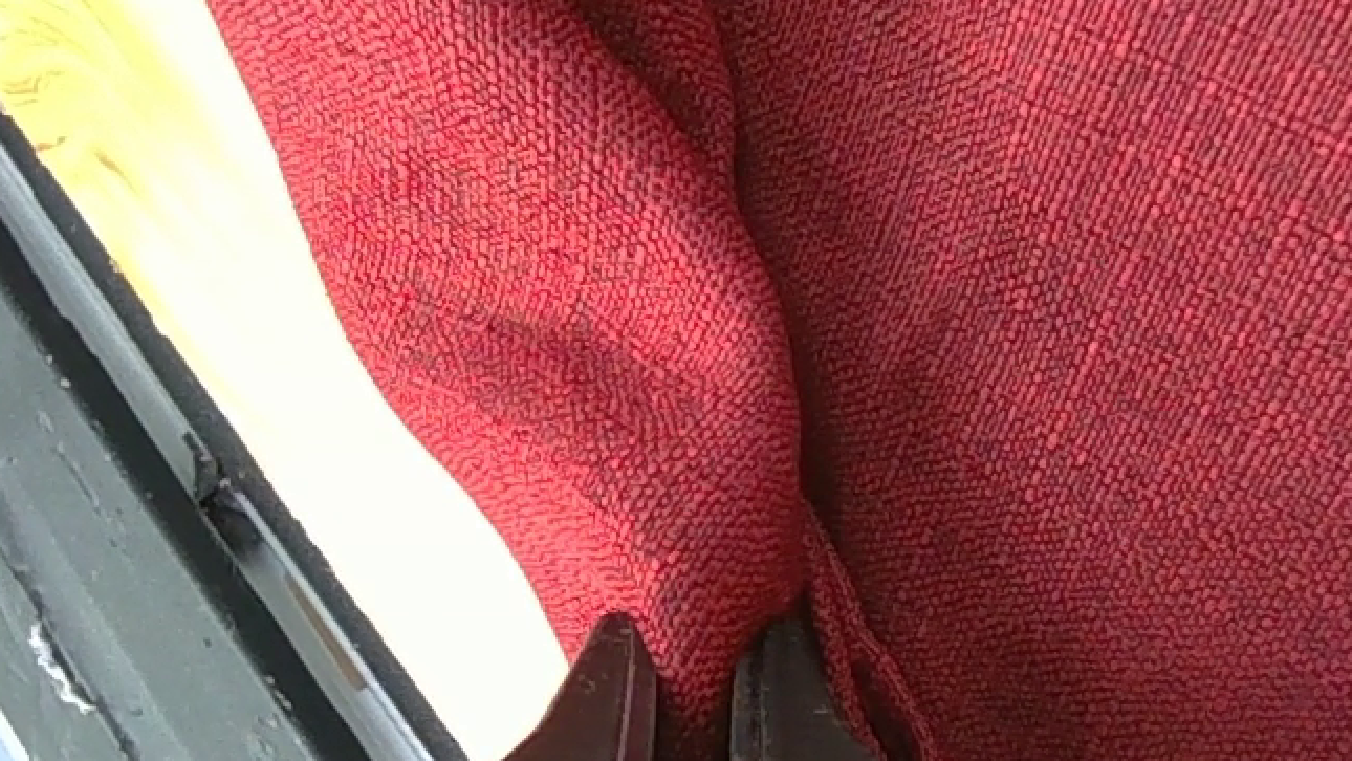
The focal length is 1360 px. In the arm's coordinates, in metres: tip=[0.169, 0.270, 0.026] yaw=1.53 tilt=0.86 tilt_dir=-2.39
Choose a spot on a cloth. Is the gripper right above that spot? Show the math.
Cloth: pixel (1200, 214)
Going straight down, the gripper lands at: (787, 594)
Offset right in the image ≈ 0.045 m
Offset up in the image ≈ 0.048 m
Image right, in the arm's axes = (cos(yaw), sin(yaw)) = (cos(1.53), sin(1.53)) = (0.041, 0.999)
Image up, in the arm's axes = (-sin(yaw), cos(yaw)) = (-0.999, 0.041)
Move = offset right × image right + offset up × image up = 0.045 × (0.041, 0.999) + 0.048 × (-0.999, 0.041) = (-0.046, 0.047) m
Target = tip + move = (0.169, 0.270) + (-0.046, 0.047) = (0.123, 0.317) m
Distance to move = √((-0.046)² + 0.047²) = 0.066 m
Lined up (within 0.02 m)? 0.066 ≥ 0.02, so no
